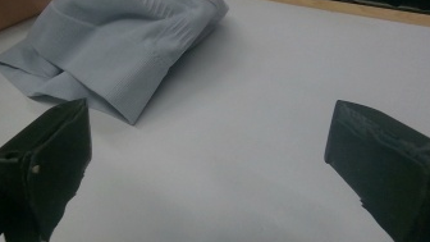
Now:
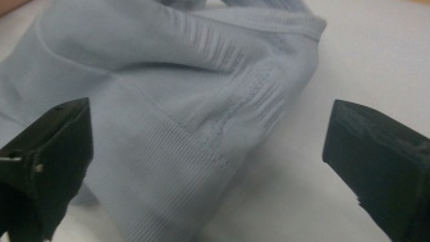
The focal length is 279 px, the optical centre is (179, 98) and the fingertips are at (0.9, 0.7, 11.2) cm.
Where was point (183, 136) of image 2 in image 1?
[134, 44]
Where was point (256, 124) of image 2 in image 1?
[176, 40]
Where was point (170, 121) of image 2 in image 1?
[128, 38]
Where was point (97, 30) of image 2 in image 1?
out of view
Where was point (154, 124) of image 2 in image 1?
[119, 41]
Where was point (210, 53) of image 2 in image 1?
[150, 6]
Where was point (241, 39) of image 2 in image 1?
[167, 0]
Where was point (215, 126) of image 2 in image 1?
[152, 40]
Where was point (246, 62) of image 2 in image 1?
[171, 13]
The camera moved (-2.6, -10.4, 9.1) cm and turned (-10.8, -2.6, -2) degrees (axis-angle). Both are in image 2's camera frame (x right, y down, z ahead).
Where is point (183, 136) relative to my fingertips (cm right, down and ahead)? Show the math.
In image 1: (134, 44)
Lens distortion: small
Corrected for the turn = (134, 44) rotated by (10.8, 2.6, 2) degrees = (148, -14)
Parallax in y = -14 - 136 = -150 px
Pixels from centre = -14 - 98 = -112 px
Depth = (focal length · move down - pixels from centre · move ahead) / parallax = (279 · (-10.4) - (-112) · 9.1) / (-150) = (-2901.6 - (-1019.2)) / (-150) = -1882.4 / (-150) = 12.5 cm
Right of the camera = (x - centre x) · depth / focal length = (183 - 179) · 12.5 / 279 = 0.2 cm
Down from the camera = (y - centre y) · depth / focal length = (136 - 98) · 12.5 / 279 = 1.7 cm
Offset = (right, down, depth) - fingertips = (0.2, 1.7, 12.5) - (0.9, 0.7, 11.2) = (-0.7, 1.0, 1.3) cm
Between the fingers? maybe
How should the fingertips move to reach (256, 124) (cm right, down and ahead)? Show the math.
In image 1: (176, 40)
Lens distortion: small
Corrected for the turn = (176, 40) rotated by (10.8, 2.6, 2) degrees = (192, -18)
Parallax in y = -18 - 124 = -142 px
Pixels from centre = -18 - 98 = -116 px
Depth = (focal length · move down - pixels from centre · move ahead) / parallax = (279 · (-10.4) - (-116) · 9.1) / (-142) = (-2901.6 - (-1055.6)) / (-142) = -1846 / (-142) = 13.0 cm
Right of the camera = (x - centre x) · depth / focal length = (256 - 179) · 13.0 / 279 = 3.6 cm
Down from the camera = (y - centre y) · depth / focal length = (124 - 98) · 13.0 / 279 = 1.2 cm
Offset = (right, down, depth) - fingertips = (3.6, 1.2, 13.0) - (0.9, 0.7, 11.2) = (2.7, 0.5, 1.8) cm
Between the fingers? maybe
